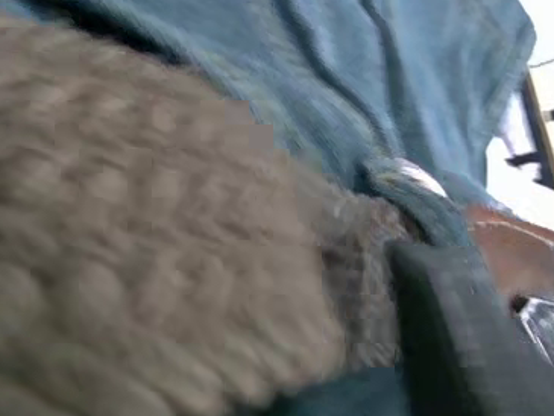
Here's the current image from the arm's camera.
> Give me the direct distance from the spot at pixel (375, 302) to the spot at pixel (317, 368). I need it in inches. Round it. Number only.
1
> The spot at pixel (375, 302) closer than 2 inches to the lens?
no
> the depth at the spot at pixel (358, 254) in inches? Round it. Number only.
4
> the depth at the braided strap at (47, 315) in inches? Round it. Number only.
2
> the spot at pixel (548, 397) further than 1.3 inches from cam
yes
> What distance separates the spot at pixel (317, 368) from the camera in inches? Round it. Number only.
3
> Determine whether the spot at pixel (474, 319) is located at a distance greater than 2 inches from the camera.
yes
